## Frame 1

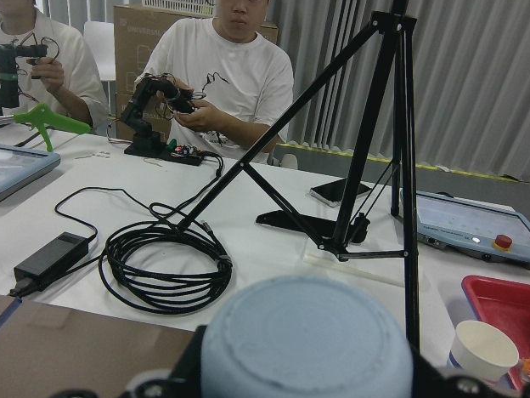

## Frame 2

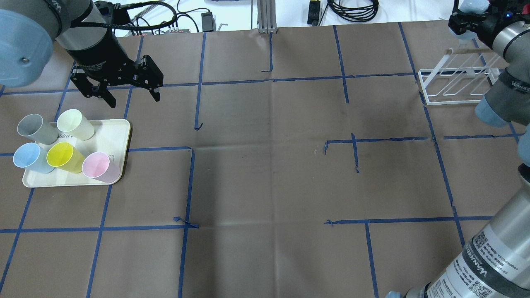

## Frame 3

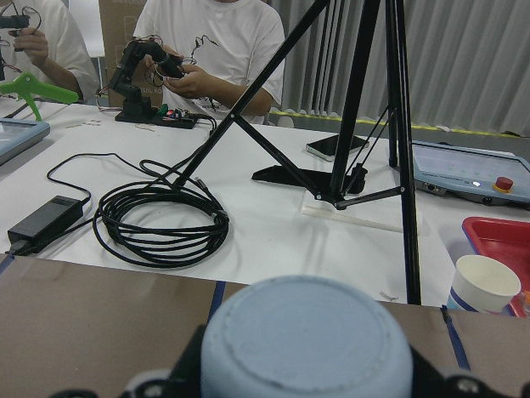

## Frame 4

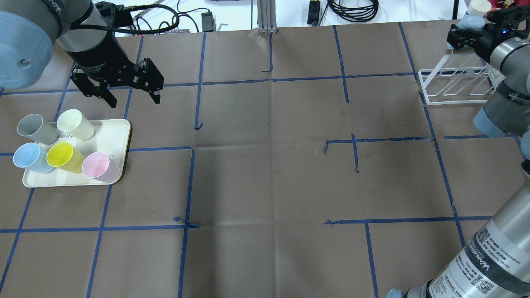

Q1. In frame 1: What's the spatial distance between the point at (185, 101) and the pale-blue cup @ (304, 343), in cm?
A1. around 114.8 centimeters

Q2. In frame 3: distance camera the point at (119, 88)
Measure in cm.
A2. around 102.0 centimeters

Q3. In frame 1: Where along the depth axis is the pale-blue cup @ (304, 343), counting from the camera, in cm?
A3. around 11.1 centimeters

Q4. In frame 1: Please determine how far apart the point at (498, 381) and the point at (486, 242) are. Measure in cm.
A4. around 38.3 centimeters

